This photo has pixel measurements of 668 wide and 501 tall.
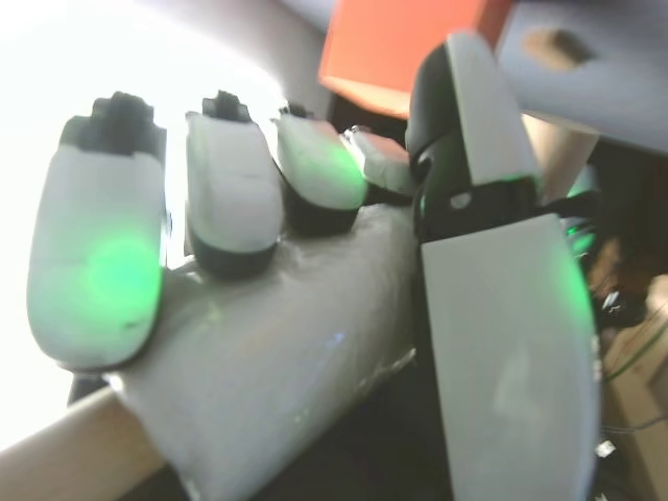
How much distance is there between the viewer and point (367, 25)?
21.2 centimetres

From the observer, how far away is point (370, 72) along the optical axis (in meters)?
0.215

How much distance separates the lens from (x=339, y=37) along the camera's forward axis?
0.223 meters

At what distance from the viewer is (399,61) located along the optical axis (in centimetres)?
20.5

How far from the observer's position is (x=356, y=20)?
0.215 metres
